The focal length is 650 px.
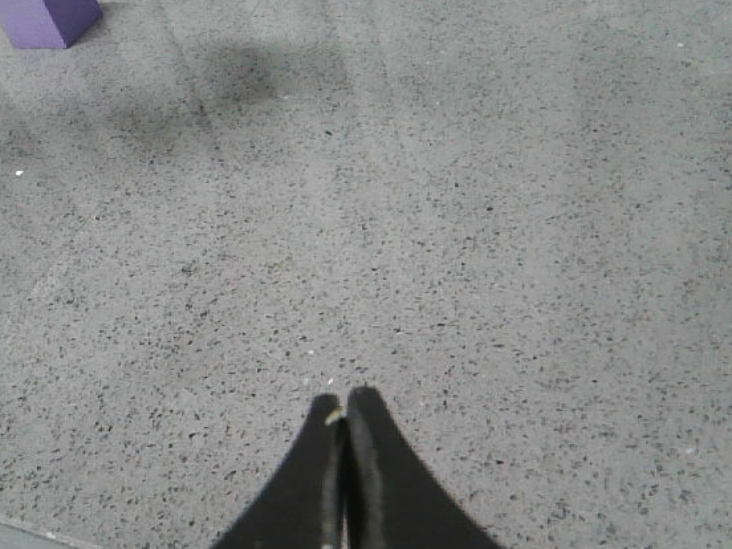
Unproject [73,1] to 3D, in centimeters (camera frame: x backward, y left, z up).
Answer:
(-55.4, 25.1, 23.4)

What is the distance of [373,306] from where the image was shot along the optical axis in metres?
0.323

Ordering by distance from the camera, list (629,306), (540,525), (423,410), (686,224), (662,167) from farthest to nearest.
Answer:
(662,167), (686,224), (629,306), (423,410), (540,525)

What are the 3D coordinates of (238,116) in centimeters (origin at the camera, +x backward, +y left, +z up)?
(-45.1, 8.9, 11.0)

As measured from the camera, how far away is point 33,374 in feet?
1.058

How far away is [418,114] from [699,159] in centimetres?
16.4

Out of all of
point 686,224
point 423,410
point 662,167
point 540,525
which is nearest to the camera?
point 540,525

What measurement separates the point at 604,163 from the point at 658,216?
0.158 ft

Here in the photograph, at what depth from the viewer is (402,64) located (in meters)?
0.468

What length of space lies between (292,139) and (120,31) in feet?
0.819

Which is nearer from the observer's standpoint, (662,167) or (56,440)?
(56,440)

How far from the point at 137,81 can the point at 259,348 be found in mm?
293

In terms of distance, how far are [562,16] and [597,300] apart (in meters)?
0.267

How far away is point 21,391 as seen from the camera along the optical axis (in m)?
0.316

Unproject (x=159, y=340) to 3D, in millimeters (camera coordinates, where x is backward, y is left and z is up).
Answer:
(-326, 104, -33)

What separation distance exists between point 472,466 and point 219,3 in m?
0.478

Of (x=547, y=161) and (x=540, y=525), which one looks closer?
(x=540, y=525)

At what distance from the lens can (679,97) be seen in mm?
400

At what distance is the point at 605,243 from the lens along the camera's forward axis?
331 mm

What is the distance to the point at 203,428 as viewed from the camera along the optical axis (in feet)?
0.948

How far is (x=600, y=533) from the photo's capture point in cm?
24.0

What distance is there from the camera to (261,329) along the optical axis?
12.70 inches
